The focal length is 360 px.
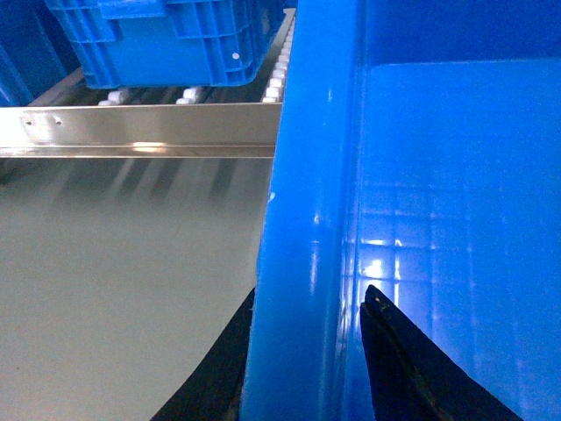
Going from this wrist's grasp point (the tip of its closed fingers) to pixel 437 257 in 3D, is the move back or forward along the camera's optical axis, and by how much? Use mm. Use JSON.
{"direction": "forward", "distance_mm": 119}

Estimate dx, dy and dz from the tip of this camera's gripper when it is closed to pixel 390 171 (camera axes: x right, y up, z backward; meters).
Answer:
(0.056, 0.052, -0.129)

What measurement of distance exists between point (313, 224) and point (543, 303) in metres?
0.194

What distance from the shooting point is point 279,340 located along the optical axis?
2.47 inches

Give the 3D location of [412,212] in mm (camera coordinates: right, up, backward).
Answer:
(78, 3, -225)

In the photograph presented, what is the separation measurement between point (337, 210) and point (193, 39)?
1.921ft

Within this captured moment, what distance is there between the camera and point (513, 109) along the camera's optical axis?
9.49 inches

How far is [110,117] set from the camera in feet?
1.840

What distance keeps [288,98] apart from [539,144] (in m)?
0.218

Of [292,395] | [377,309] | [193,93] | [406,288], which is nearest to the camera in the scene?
[292,395]

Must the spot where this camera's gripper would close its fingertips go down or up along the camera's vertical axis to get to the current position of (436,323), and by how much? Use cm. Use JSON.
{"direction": "down", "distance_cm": 4.0}

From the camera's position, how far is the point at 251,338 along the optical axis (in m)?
0.064

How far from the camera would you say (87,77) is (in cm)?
64.8

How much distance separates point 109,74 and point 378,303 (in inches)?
27.76

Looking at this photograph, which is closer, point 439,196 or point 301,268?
point 301,268

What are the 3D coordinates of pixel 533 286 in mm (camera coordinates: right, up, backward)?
(141, -41, -205)

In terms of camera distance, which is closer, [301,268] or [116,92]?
[301,268]

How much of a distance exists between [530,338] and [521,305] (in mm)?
18

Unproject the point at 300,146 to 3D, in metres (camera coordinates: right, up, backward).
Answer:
(0.002, 0.015, -0.077)

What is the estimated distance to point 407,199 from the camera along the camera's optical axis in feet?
0.745

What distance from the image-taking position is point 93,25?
565 mm

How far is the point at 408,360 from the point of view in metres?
0.072

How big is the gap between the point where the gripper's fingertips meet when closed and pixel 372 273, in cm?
10.1

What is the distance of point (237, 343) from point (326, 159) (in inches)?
1.67

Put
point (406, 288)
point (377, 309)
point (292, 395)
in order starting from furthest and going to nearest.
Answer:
1. point (406, 288)
2. point (377, 309)
3. point (292, 395)

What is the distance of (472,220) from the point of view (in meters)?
0.232
